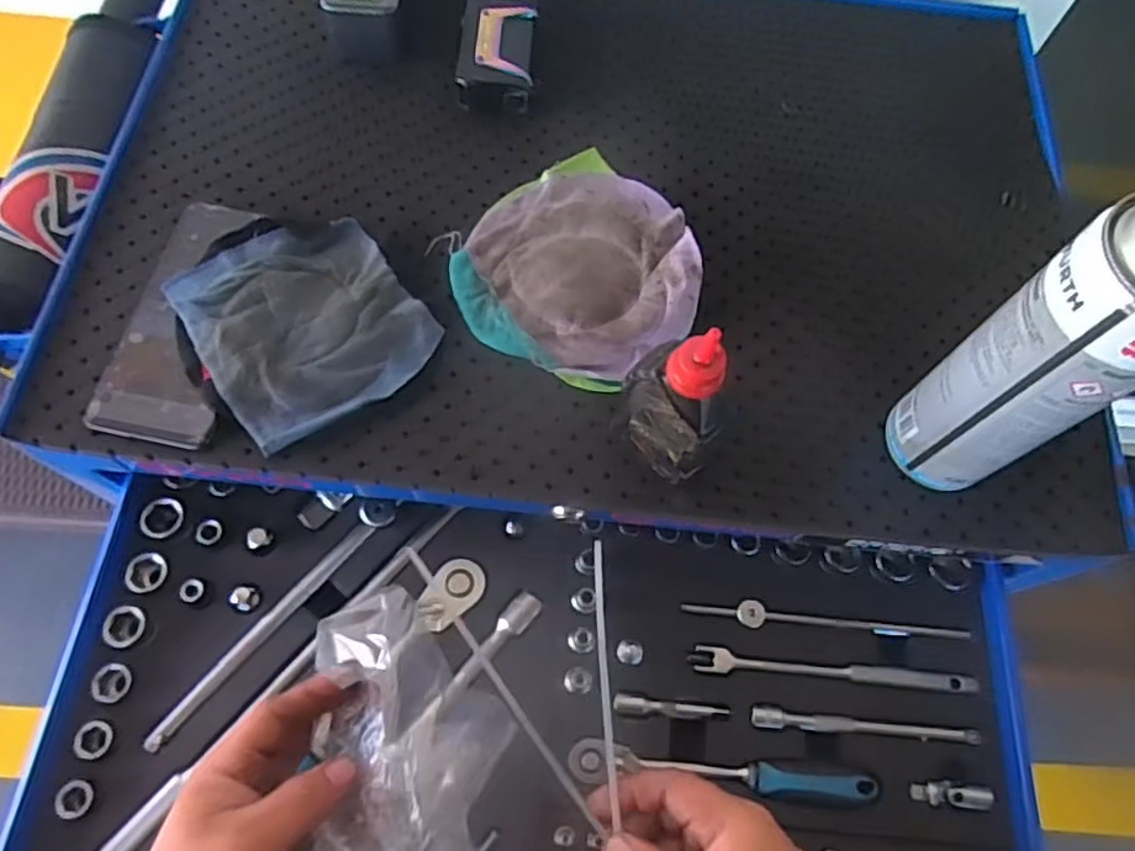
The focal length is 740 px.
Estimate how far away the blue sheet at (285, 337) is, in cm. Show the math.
Opposite edges: (234, 231), (372, 404)
Physical span ≈ 13.8 cm
Apparent span = √((372 − 234)² + (404 − 231)²) = 221 px
Distance from the camera = focal length × physical span / apparent span = 740 × 13.8 / 221 = 46.2 cm
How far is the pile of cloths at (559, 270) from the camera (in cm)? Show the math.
Opposite edges: (484, 345), (683, 210)
Physical span ≈ 15.6 cm
Apparent span = √((683 − 484)² + (345 − 210)²) = 240 px
Distance from the camera = focal length × physical span / apparent span = 740 × 15.6 / 240 = 48.1 cm
